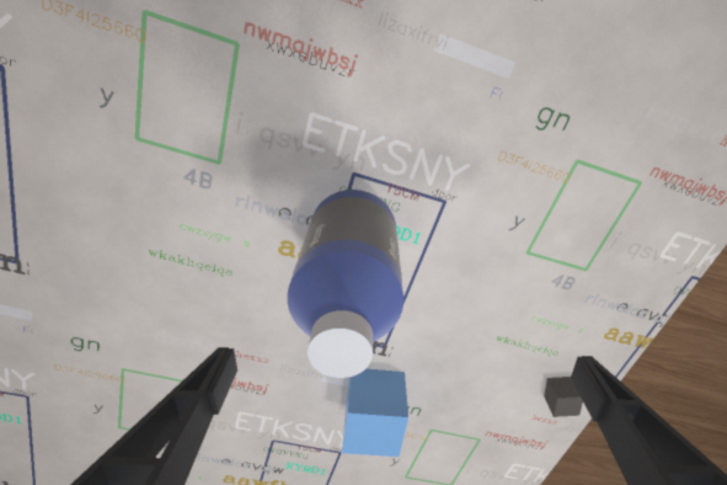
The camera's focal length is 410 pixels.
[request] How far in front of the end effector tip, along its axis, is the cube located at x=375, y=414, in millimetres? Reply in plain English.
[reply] I'd say 128 mm.
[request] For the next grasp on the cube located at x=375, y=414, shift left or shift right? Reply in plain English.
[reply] Easy: left.
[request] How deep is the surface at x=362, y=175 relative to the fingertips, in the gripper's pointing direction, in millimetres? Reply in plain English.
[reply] About 178 mm.
